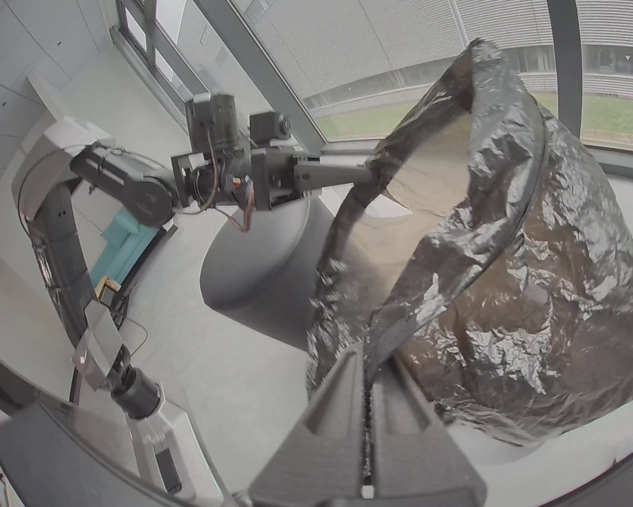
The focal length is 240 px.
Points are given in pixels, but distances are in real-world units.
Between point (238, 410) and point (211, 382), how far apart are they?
0.25 m

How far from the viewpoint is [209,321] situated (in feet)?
4.24

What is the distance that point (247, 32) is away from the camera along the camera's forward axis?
0.99 m

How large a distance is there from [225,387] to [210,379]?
14.0cm

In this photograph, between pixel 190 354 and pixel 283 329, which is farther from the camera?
pixel 190 354

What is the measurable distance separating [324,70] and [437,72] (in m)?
0.58

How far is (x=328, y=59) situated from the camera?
87.7 centimetres

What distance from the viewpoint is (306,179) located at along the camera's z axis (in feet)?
0.70

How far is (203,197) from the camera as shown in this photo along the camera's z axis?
253 mm

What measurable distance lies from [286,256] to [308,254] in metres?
0.04

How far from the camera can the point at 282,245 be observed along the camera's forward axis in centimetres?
39.3

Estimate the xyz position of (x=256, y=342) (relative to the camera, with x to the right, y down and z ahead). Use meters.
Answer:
(-0.252, 0.364, 0.966)

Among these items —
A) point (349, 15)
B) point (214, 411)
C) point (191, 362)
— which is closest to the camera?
point (349, 15)

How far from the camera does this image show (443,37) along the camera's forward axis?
488 mm

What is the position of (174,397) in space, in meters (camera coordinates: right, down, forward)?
(-0.789, 0.784, 1.129)

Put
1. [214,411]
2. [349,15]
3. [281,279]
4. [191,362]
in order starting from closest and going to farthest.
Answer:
[281,279] → [349,15] → [214,411] → [191,362]

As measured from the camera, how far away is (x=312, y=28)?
2.509ft

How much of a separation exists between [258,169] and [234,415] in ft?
3.23

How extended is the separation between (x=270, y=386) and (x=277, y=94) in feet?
4.95

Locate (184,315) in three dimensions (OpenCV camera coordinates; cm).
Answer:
(-89.7, 43.1, 153.8)

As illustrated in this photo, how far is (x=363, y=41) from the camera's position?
69.3 cm

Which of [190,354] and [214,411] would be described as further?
[190,354]
